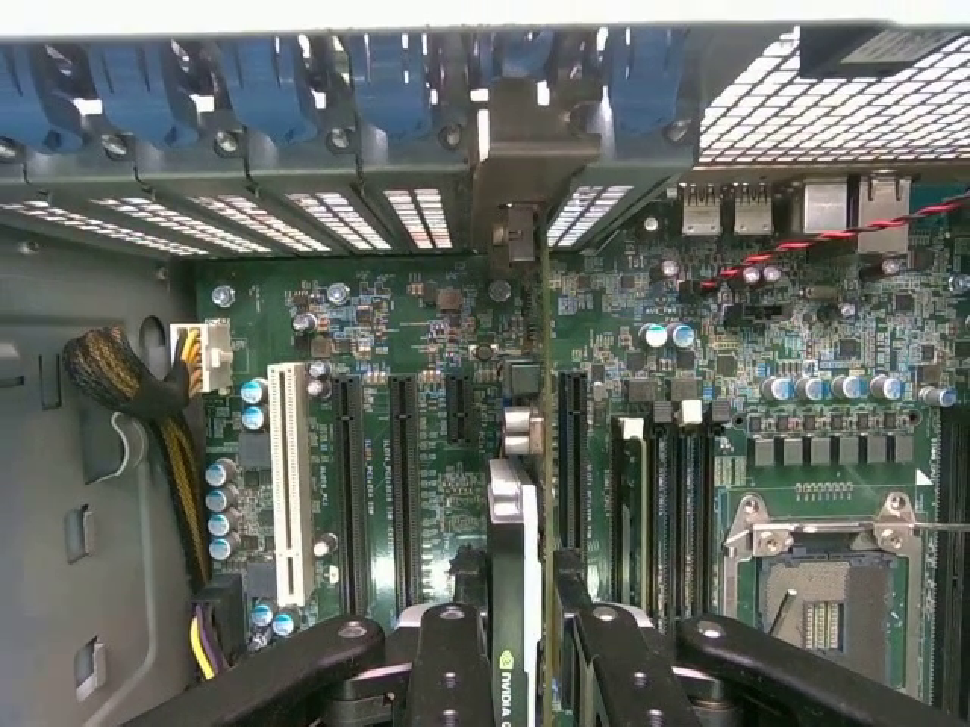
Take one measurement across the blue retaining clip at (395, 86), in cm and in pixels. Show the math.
True span ≈ 1.2 cm
Edge pixels: (355, 92), (425, 82)
Apparent span = √((425 - 355)² + (92 - 82)²) = 71 px
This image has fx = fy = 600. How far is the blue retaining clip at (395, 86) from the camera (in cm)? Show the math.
Depth = focal length × true span / apparent span = 600 × 1.2 / 71 = 10.1 cm
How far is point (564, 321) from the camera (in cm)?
21.9
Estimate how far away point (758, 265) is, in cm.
20.8
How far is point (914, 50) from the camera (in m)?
0.08
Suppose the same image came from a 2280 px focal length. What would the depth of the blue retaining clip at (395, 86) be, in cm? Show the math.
Depth = focal length × true span / apparent span = 2280 × 1.2 / 71 = 38.5 cm
